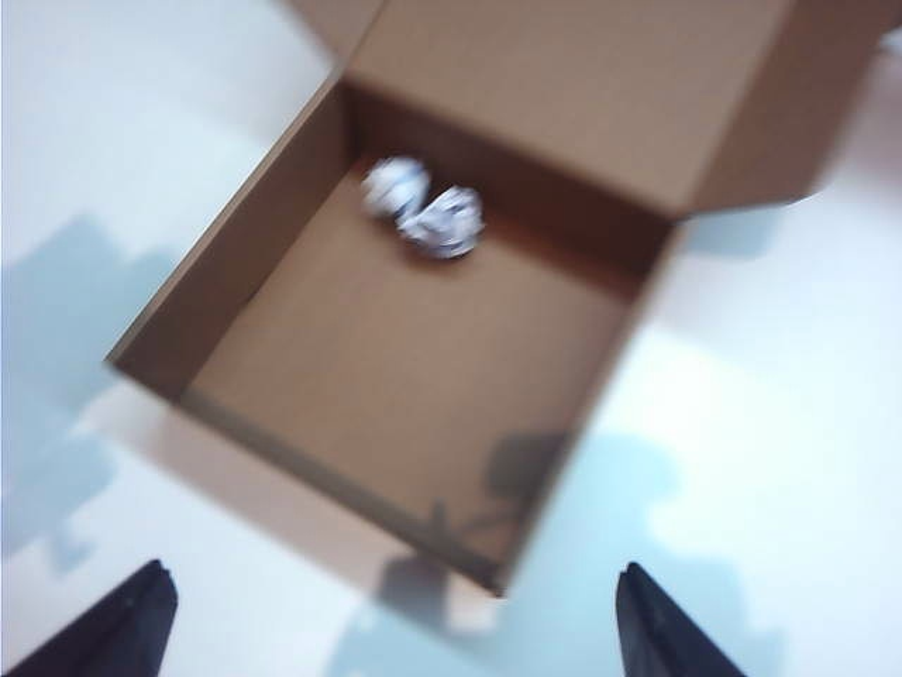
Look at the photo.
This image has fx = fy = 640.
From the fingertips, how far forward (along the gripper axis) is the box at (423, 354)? 227 millimetres.
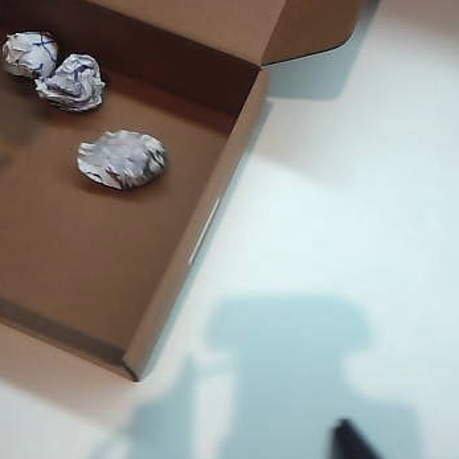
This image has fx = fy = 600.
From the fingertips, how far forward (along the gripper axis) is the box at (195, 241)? 198 millimetres.
